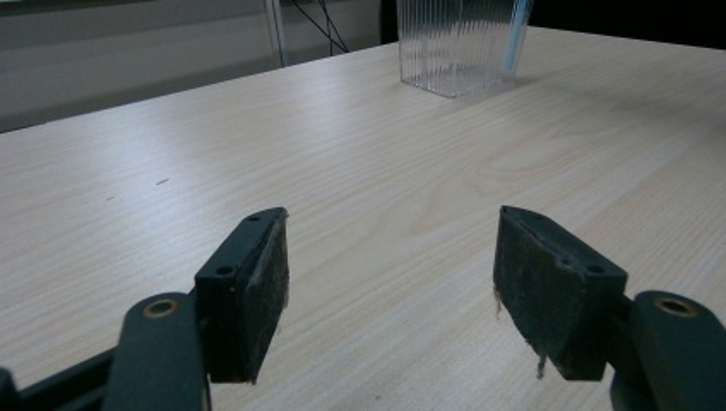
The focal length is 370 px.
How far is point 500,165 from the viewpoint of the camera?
0.821ft

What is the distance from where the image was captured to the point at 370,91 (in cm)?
38.0

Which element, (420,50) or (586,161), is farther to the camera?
(420,50)

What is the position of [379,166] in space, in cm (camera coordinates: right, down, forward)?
(1.1, -2.6, 25.5)

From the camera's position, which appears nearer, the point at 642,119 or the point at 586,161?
the point at 586,161

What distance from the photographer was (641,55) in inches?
17.41

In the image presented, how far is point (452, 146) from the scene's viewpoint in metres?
0.275

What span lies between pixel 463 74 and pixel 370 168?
0.515 ft

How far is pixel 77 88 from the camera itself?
114.0 cm

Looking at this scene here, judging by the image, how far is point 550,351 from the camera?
0.253 feet

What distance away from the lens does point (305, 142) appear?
11.48 inches

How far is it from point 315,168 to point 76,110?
1.293 metres

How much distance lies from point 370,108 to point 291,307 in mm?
229

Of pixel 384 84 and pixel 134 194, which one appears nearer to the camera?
pixel 134 194

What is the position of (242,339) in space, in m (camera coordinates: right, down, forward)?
(-0.023, 0.025, 0.070)

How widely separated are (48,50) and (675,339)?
1.462 meters

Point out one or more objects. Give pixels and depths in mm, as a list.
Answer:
- container [458, 45]: 321 mm

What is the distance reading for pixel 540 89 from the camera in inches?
14.30
